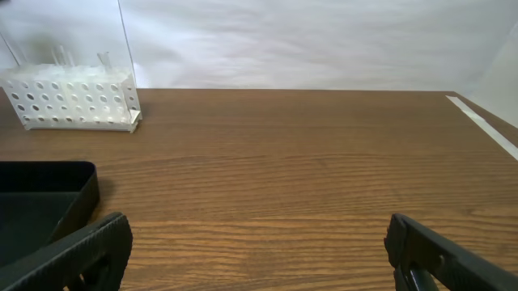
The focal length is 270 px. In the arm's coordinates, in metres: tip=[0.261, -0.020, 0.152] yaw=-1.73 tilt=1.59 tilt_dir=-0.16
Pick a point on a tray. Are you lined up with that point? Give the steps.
Tray: pixel (49, 189)
Spot straight below the gripper: below the picture
Gap right in the picture ≈ -0.267 m
Gap up in the picture ≈ 0.162 m
Picture right, in the arm's axes = (cos(yaw), sin(yaw)) = (cos(-1.73), sin(-1.73)) = (-0.159, -0.987)
Picture up, in the arm's axes = (-sin(yaw), cos(yaw)) = (0.987, -0.159)
Move = gap right × picture right + gap up × picture up = -0.267 × (-0.159, -0.987) + 0.162 × (0.987, -0.159) = (0.202, 0.238) m
New position = tip + move = (0.261, -0.020) + (0.202, 0.238) = (0.463, 0.218) m
Distance to move = √(0.202² + 0.238²) = 0.312 m
Lined up (within 0.02 m)? 0.312 ≥ 0.02, so no
